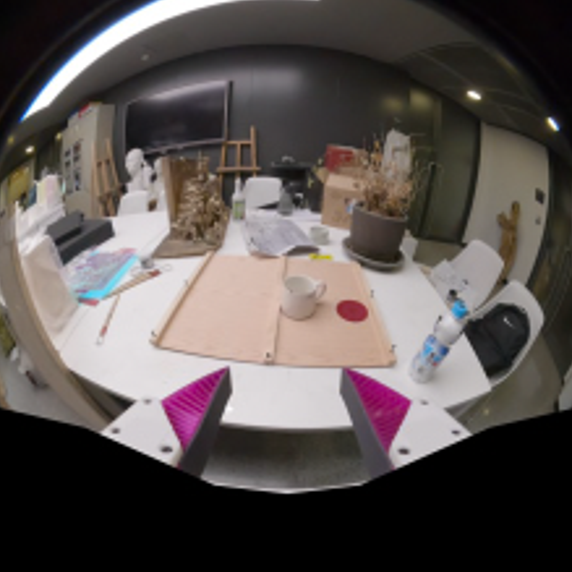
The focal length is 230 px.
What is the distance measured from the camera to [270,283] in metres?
0.704

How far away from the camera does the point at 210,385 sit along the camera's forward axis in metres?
0.121

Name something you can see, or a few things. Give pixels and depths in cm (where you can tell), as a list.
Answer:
- tan mat [236,309]: 59.7 cm
- small red disc [353,312]: 61.0 cm
- white cup [304,291]
- plastic water bottle [440,335]
- round white table [257,387]: 41.4 cm
- potted plant [382,218]: 71.7 cm

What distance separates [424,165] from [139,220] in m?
3.487

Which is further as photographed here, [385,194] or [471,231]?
[471,231]

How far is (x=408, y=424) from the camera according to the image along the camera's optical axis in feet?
0.244

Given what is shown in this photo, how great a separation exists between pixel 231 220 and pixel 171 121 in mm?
2139

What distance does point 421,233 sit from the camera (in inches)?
125.15

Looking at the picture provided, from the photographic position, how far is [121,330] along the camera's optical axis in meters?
0.491

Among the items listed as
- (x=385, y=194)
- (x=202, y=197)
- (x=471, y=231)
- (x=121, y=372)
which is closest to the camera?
(x=121, y=372)

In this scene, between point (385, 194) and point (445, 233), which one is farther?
point (445, 233)

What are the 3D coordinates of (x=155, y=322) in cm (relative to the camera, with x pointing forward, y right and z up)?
(53.3, -34.9, -9.7)

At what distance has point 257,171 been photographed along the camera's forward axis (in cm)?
249.2

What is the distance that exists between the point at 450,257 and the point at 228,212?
326.8cm

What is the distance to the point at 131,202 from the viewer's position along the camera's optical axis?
67.43 inches

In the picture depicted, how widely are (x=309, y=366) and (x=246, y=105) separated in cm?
281.3

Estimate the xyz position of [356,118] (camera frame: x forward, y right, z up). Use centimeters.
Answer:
(212.9, 85.7, 205.2)

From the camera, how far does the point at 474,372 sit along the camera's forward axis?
0.416 metres
